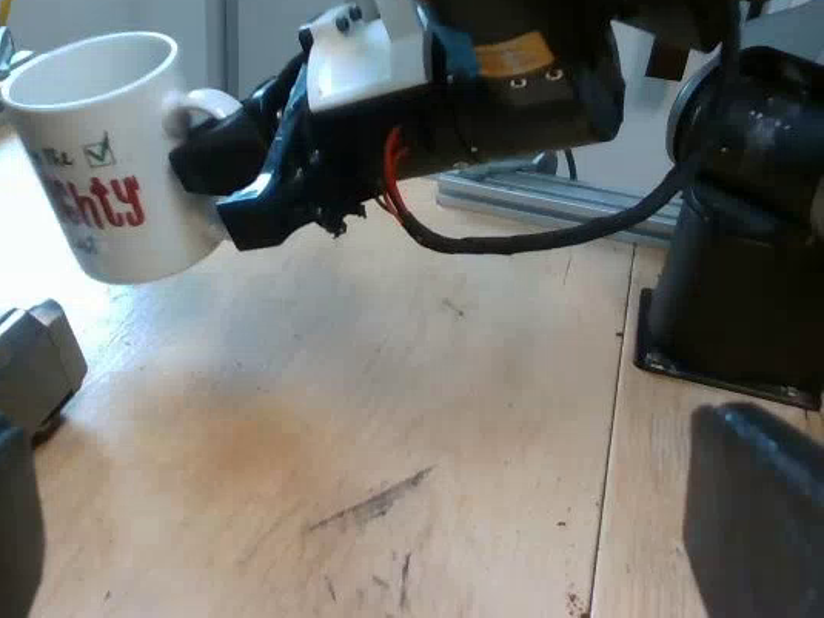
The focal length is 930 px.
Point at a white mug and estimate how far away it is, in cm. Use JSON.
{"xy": [108, 156], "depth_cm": 40.0}
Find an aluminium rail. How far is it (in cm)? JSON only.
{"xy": [532, 194], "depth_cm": 63.4}
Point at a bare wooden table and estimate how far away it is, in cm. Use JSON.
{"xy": [347, 403], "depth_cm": 46.0}
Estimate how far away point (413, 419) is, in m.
0.45
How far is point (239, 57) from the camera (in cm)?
151.6
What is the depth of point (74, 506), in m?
0.39
